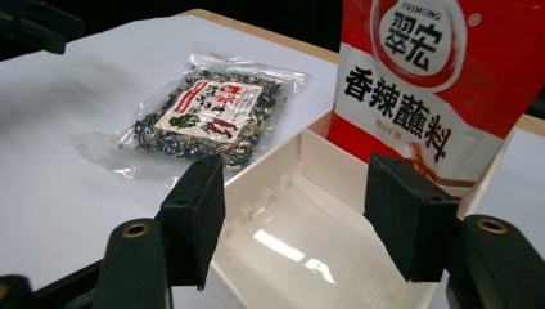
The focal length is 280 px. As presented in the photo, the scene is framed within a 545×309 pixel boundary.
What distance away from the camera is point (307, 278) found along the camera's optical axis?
0.22 meters

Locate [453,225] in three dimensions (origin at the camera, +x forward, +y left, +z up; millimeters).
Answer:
(70, -46, -18)

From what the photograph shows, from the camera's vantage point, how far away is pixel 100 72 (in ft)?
1.50

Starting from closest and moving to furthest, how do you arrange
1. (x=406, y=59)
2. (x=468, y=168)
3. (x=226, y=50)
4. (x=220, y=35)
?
(x=468, y=168) → (x=406, y=59) → (x=226, y=50) → (x=220, y=35)

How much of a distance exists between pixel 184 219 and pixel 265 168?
0.18 metres

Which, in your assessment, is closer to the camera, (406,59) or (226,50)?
(406,59)

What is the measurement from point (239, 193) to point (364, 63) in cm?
14.9

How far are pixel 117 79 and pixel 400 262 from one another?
19.04 inches

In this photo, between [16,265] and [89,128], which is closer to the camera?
[16,265]

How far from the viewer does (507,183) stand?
285 mm

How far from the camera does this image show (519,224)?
0.25 meters

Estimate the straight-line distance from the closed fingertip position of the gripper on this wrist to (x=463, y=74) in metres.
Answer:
0.12

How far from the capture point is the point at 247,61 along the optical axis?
1.467 feet

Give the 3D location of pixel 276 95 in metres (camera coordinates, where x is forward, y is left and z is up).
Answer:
(0.377, -0.007, 0.080)

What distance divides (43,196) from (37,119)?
0.15 meters

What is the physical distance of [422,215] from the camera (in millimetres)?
70

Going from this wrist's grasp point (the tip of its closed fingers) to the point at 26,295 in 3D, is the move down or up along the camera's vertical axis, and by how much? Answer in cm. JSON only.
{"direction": "down", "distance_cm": 1.9}

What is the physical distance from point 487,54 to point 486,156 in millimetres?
56

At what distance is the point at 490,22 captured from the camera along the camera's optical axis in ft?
0.43

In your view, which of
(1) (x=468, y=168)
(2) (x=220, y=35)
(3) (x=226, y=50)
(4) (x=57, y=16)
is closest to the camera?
(1) (x=468, y=168)

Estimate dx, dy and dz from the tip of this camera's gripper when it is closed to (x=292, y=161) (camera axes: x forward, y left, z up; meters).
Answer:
(0.160, -0.011, 0.002)

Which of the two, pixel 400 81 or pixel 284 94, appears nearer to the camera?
pixel 400 81

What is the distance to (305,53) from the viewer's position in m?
0.49

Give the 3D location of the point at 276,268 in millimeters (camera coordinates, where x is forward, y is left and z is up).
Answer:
(222, -4, -90)

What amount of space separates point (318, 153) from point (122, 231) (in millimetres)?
207

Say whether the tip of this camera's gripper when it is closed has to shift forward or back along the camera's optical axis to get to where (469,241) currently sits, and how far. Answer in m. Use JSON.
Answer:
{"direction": "back", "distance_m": 0.050}

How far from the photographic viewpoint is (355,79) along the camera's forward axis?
0.24 m
